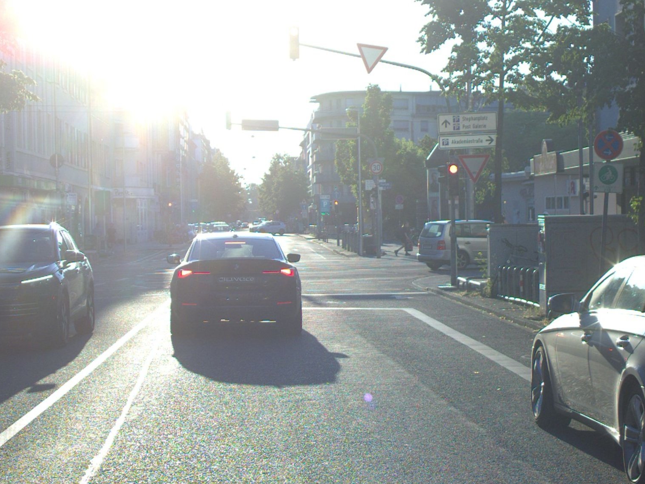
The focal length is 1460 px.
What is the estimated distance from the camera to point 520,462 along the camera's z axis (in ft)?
32.2

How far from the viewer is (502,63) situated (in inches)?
1232

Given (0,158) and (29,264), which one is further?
(0,158)

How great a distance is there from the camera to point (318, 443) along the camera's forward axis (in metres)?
10.3

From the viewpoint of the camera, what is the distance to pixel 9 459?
31.3 feet

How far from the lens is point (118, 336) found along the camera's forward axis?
20.5 metres

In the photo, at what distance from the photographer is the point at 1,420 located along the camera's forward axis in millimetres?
11533

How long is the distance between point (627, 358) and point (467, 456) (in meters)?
1.51

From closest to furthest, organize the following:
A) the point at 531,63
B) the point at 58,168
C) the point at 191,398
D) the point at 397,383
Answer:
the point at 191,398 < the point at 397,383 < the point at 531,63 < the point at 58,168

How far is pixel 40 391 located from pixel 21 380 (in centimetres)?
103

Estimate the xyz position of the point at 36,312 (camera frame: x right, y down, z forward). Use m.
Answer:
(-3.65, 0.90, 18.59)

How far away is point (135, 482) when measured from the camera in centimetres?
855

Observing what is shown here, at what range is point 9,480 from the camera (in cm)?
867

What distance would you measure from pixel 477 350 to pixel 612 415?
29.5ft

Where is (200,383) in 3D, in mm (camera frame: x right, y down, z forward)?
(-1176, 1360, 14104)

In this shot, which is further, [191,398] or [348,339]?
[348,339]

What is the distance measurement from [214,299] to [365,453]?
994 centimetres

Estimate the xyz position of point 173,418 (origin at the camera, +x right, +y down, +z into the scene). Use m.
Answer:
(-1.18, 1.38, 11.51)

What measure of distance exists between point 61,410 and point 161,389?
1.63 metres

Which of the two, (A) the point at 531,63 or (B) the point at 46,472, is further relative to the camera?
(A) the point at 531,63

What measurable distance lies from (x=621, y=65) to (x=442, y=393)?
861 centimetres

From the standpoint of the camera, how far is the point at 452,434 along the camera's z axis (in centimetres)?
1099

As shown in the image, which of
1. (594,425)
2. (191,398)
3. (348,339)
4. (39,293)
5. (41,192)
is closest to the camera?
(594,425)
